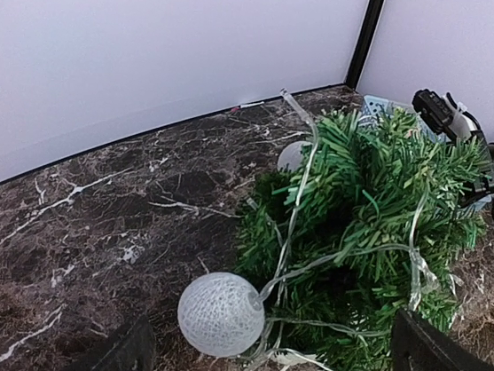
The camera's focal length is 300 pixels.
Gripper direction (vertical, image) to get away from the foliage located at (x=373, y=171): down.
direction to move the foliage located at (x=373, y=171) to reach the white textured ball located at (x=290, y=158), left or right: left
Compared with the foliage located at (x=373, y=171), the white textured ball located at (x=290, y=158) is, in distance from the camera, farther.
